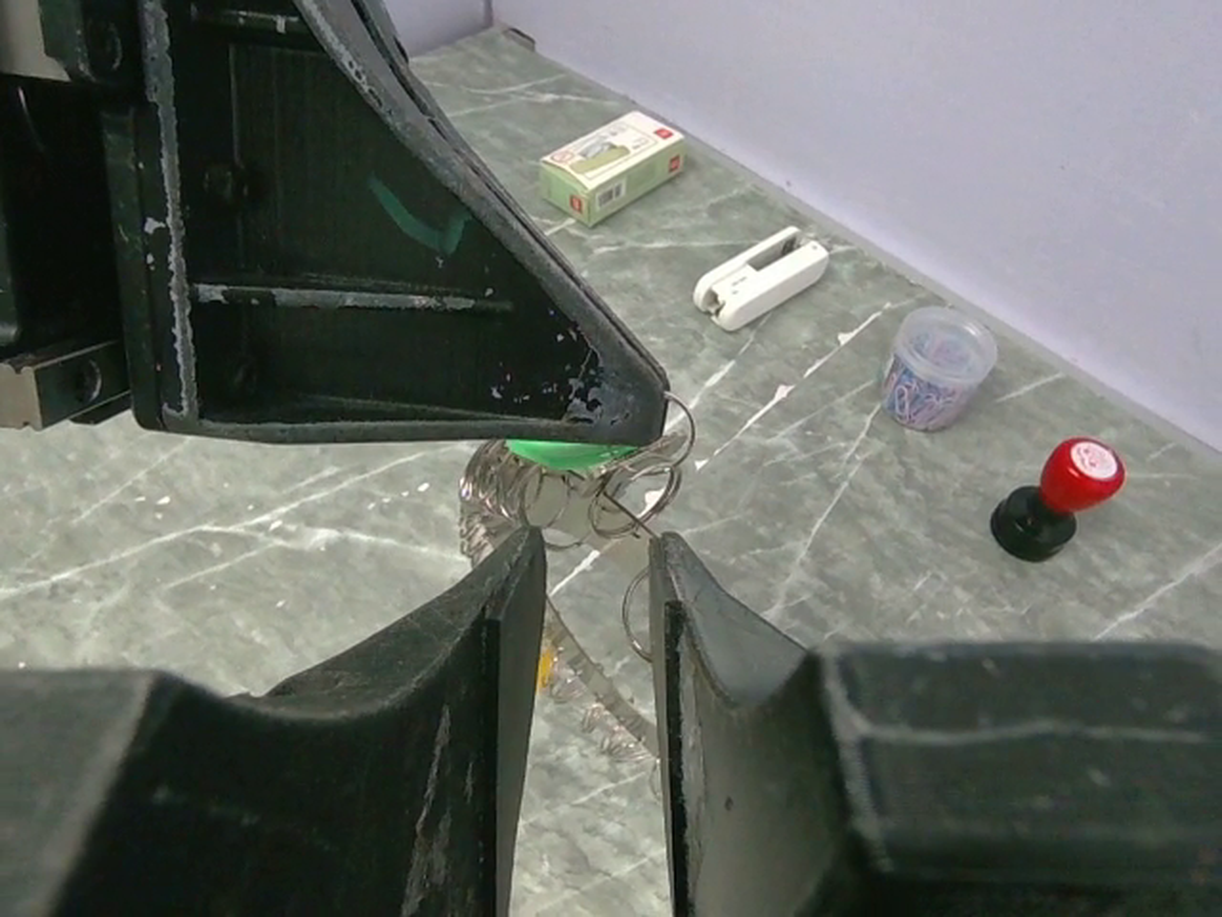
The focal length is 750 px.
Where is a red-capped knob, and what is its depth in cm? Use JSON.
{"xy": [1083, 469], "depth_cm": 38.0}
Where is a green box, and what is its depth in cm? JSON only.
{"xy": [617, 163], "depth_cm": 57.2}
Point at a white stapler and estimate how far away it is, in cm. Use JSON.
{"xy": [787, 262], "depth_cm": 52.9}
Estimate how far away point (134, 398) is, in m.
0.120
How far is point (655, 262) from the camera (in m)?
0.563
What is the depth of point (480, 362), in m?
0.134
